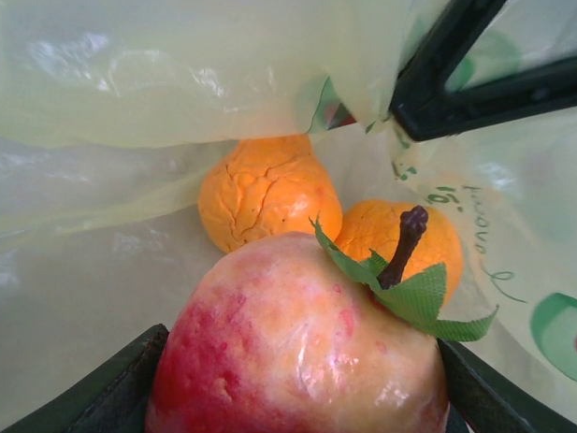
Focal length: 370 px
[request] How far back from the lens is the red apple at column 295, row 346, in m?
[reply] Roughly 0.064 meters
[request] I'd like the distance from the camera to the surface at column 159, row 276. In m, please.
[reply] Roughly 0.185 meters
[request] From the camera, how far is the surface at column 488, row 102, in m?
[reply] Roughly 0.089 meters
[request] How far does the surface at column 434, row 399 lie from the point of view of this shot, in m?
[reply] Roughly 0.070 meters
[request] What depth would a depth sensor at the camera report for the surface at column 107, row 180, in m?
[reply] Roughly 0.197 meters
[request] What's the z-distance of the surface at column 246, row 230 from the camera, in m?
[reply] Roughly 0.148 meters
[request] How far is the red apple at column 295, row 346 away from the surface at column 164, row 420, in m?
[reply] Roughly 0.027 meters
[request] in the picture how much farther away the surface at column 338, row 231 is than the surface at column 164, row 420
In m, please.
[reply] Roughly 0.101 meters
